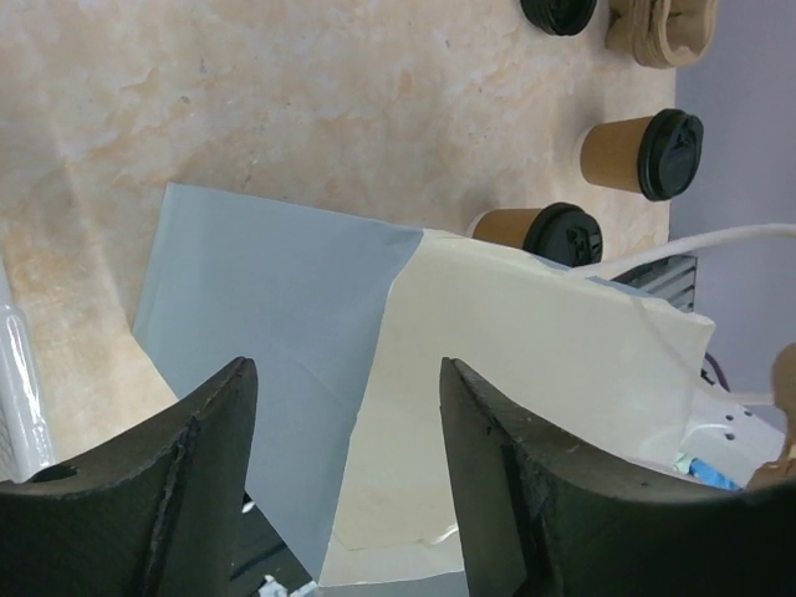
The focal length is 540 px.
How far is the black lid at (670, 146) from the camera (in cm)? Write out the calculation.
True size: about 8.6 cm
Endpoints: (666, 199), (673, 108)
Size in the image = sqrt((673 - 666)^2 + (199 - 108)^2) = 91 px
Distance = focal length * true size / size in the image = 540 * 8.6 / 91 = 51.0 cm
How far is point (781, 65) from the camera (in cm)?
63.7
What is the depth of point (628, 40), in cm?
54.2
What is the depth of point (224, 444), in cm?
10.5
